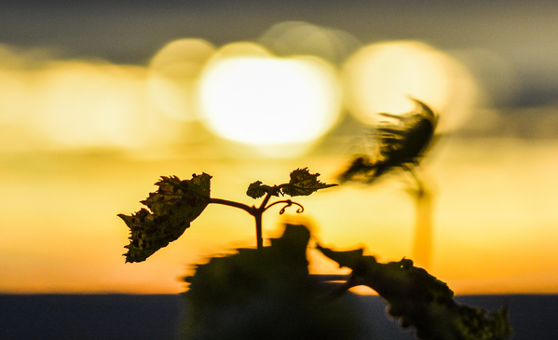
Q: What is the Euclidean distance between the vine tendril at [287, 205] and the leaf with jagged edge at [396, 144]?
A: ~9.2 cm
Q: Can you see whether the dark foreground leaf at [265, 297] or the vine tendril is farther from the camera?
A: the vine tendril
